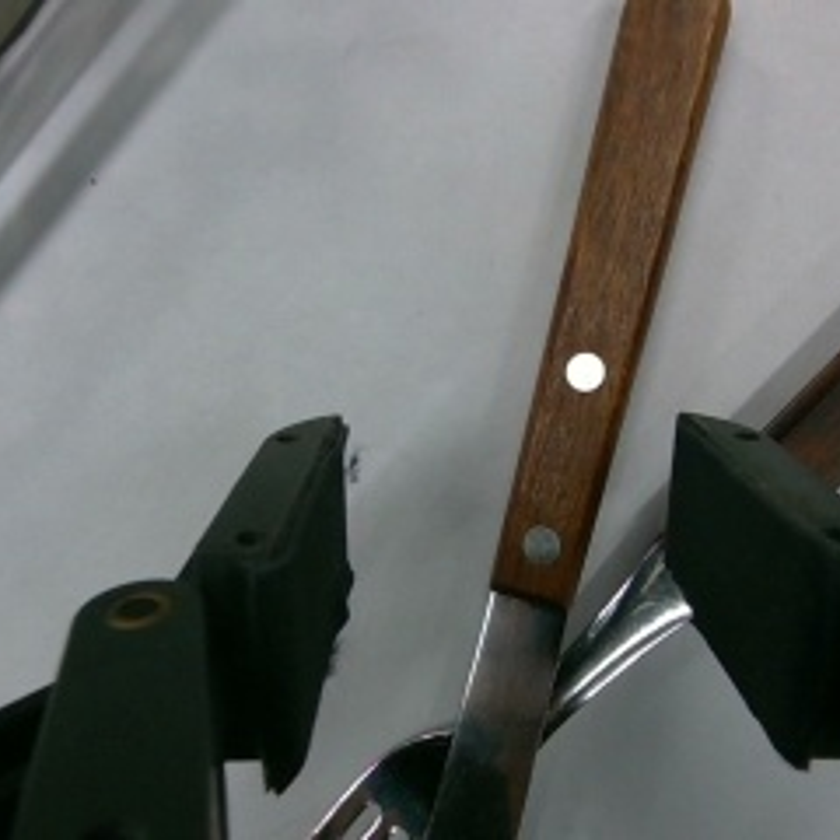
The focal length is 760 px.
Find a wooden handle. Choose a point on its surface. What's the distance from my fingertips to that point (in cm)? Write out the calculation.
Where the fingertips would meet: pixel (511, 471), depth ≈ 11.4 cm
Wooden handle: pixel (565, 442), depth ≈ 11.8 cm
Ahead = object depth - fingertip depth = 11.8 - 11.4 = 0.4 cm
Right of the fingertips ≈ 0.9 cm
Down from the fingertips ≈ -0.4 cm
Total distance = √(ahead² + right² + down²) = √(0.4² + 0.9² + (-0.4)²) = 1.1 cm
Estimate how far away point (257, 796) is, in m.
0.132
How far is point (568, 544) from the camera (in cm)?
11.8
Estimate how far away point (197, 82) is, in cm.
13.0
